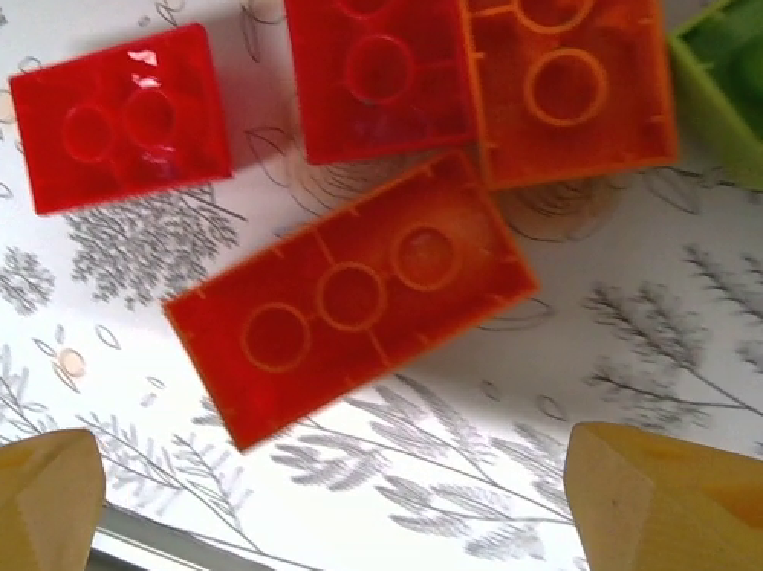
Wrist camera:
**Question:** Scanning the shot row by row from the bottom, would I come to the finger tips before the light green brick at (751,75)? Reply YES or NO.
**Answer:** YES.

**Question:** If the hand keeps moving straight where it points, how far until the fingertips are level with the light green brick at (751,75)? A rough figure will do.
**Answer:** 29 mm.

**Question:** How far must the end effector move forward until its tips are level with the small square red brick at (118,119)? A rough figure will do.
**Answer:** 55 mm.

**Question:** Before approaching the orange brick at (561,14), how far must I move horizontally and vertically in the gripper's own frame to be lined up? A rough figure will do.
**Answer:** 40 mm to the right; 61 mm up.

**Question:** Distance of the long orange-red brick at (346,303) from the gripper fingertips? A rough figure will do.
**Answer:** 29 mm.

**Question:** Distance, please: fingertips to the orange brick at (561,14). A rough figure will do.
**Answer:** 84 mm.

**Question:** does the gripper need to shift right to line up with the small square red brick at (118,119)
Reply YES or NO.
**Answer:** NO.

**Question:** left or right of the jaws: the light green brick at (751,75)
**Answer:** Right.

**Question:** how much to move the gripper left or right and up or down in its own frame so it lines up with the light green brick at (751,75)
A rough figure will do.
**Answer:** 70 mm to the right; 53 mm up.

